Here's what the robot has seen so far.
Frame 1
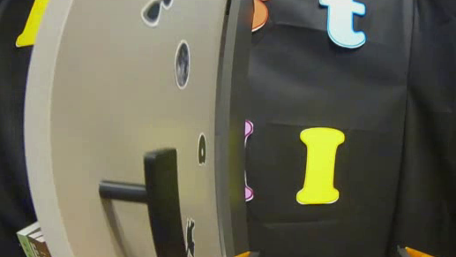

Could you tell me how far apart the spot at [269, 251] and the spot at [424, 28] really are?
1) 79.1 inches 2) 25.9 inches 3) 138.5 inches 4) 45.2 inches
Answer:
4
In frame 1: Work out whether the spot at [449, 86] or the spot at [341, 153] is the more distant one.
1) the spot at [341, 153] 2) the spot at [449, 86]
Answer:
1
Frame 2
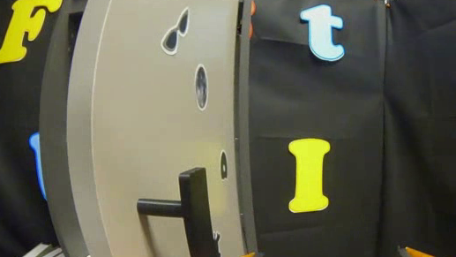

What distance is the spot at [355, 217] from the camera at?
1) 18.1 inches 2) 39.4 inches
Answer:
2
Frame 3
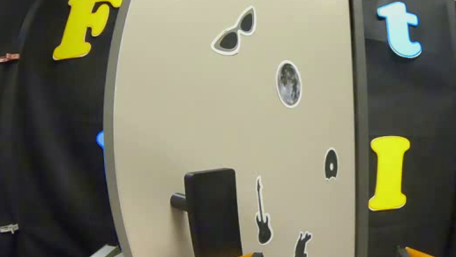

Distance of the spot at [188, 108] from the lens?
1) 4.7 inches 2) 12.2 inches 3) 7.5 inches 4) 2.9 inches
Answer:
3
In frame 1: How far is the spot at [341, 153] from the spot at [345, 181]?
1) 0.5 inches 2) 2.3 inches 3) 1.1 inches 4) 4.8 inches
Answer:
4
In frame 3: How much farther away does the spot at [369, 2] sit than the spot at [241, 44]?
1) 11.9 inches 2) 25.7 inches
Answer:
2
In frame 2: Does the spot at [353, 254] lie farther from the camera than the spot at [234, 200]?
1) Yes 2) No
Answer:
1
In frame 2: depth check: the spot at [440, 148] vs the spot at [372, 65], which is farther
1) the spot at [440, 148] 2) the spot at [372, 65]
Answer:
2
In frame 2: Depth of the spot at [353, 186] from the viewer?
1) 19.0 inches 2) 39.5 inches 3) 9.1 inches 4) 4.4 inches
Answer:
2
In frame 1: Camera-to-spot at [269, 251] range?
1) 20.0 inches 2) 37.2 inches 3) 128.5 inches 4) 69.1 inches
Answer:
2
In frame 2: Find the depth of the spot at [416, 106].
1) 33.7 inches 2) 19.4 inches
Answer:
1
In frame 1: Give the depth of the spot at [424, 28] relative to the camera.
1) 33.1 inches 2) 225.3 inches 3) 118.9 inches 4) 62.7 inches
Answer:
1
